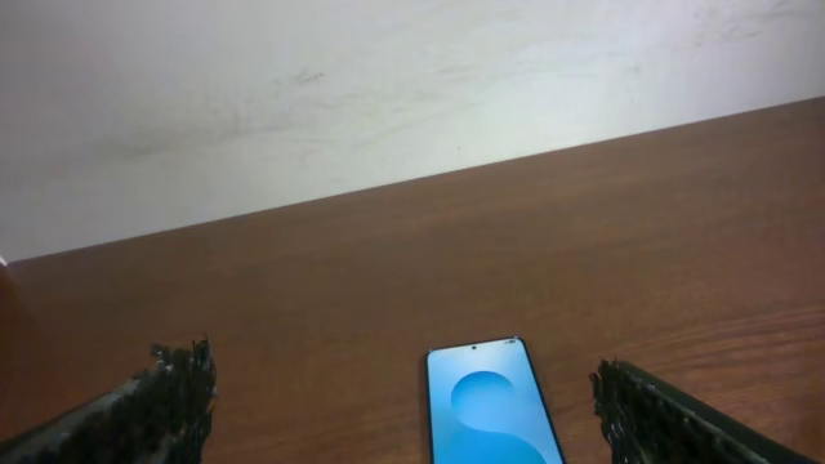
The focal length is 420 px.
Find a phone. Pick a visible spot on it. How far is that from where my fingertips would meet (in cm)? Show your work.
Where the fingertips would meet: at (408, 381), depth ≈ 9.5 cm
Phone: at (491, 424), depth ≈ 26.7 cm
Ahead = object depth − fingertip depth = 26.7 − 9.5 = 17.2 cm
Right of the fingertips ≈ 5.1 cm
Down from the fingertips ≈ 8.9 cm
Straight-line distance = √(ahead² + right² + down²) = √(17.2² + 5.1² + 8.9²) = 20.0 cm
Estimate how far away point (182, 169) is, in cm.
58.2
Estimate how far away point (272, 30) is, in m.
0.52
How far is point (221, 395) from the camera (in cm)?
33.1
